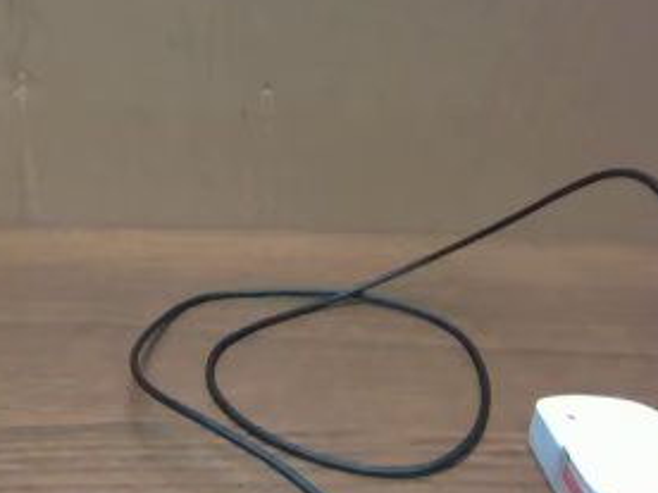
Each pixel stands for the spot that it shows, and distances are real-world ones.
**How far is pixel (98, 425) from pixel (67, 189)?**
Roughly 27.3 centimetres in a straight line.

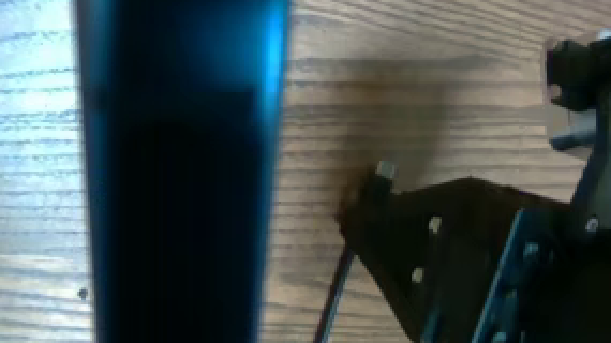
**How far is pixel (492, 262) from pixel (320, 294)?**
Roughly 11.1 centimetres in a straight line.

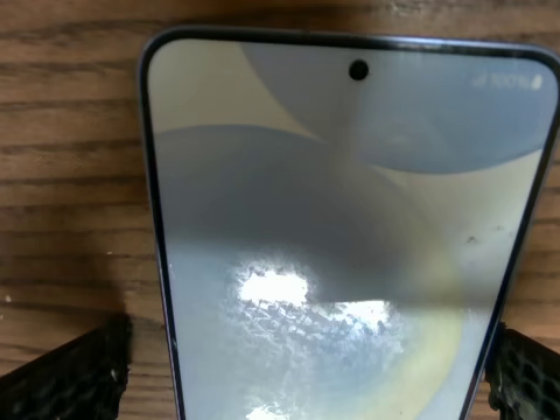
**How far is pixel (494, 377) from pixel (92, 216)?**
Roughly 10.3 centimetres in a straight line.

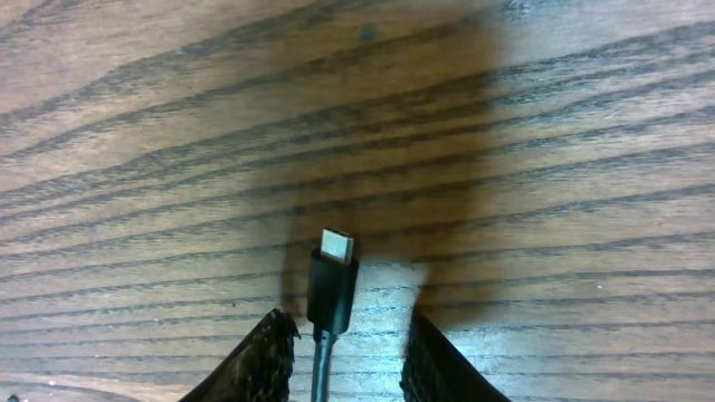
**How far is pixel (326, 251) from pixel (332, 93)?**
Roughly 3.8 centimetres in a straight line.

